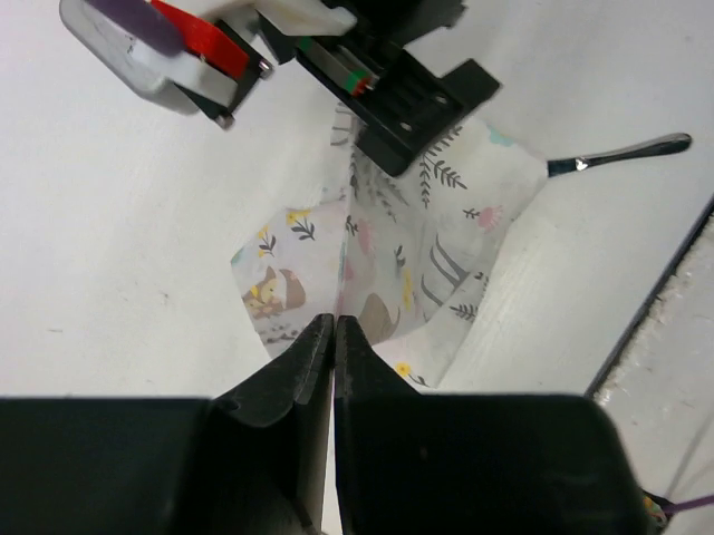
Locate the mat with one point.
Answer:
(418, 252)

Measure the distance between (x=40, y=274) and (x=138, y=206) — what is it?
0.136 m

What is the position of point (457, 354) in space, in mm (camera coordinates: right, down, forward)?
(103, 78, 427)

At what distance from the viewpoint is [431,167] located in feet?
1.274

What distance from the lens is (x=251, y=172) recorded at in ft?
1.382

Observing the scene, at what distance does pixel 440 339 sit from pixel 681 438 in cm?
25.1

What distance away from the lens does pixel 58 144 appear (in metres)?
0.437

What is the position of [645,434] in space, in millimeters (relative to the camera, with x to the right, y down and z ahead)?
(284, 155, 419)

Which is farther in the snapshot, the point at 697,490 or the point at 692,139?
the point at 697,490

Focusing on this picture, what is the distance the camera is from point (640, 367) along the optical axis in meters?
0.411

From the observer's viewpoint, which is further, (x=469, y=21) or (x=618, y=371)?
(x=618, y=371)

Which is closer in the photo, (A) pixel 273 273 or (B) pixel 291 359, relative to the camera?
(B) pixel 291 359

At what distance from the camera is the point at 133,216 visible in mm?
439

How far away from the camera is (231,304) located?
1.449 ft

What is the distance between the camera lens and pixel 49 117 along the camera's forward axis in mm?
435

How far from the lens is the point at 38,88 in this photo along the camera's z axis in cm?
43.2

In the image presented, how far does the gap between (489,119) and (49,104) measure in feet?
1.416

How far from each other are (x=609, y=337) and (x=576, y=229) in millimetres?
109
